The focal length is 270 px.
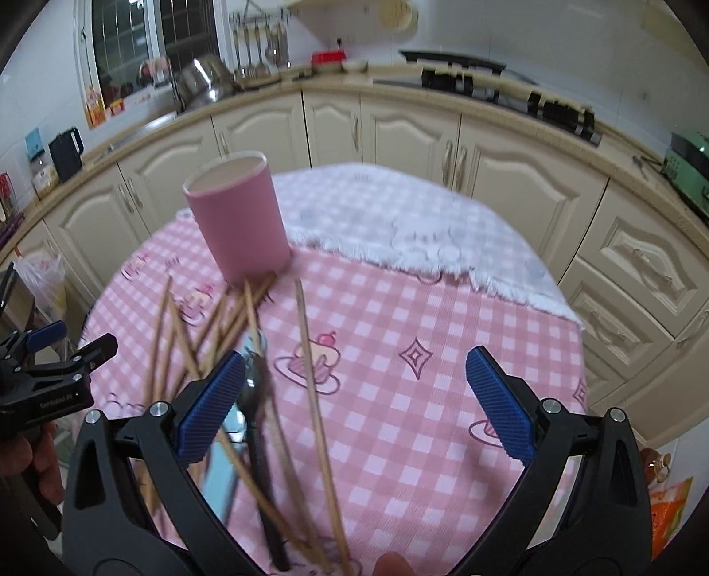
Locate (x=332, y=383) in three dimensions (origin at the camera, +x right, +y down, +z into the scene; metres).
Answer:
(-0.018, 0.081, 0.188)

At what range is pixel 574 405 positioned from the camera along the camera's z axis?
0.148m

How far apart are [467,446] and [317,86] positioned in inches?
48.33

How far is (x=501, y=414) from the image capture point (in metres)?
0.075

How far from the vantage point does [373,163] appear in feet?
3.161

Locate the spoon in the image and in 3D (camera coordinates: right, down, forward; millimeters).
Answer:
(255, 390), at (-72, 83, 172)

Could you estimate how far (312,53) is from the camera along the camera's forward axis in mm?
1399

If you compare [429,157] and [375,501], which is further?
[429,157]

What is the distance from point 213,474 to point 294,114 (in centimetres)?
131.7

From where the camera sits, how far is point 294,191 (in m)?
0.388

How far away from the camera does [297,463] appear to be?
5.71 inches

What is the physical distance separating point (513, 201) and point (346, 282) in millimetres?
574

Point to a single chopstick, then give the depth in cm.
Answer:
(317,412), 17.1 cm

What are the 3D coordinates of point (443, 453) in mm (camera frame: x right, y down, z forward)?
(57, 118, 145)

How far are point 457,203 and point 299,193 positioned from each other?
0.732 feet

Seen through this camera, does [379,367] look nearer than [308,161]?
Yes

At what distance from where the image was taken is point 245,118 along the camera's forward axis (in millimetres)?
962

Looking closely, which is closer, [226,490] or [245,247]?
[226,490]

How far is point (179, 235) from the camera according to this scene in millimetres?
336
